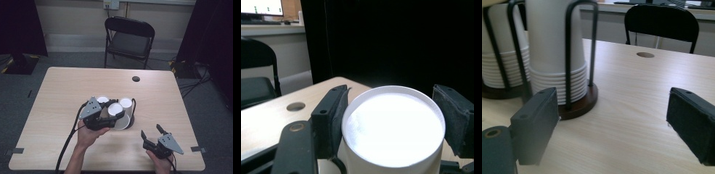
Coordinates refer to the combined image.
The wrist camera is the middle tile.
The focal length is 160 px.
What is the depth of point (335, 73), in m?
1.583
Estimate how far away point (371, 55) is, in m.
1.264
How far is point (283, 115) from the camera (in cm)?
41.9
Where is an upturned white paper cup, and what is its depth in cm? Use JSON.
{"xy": [392, 126], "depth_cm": 8.2}
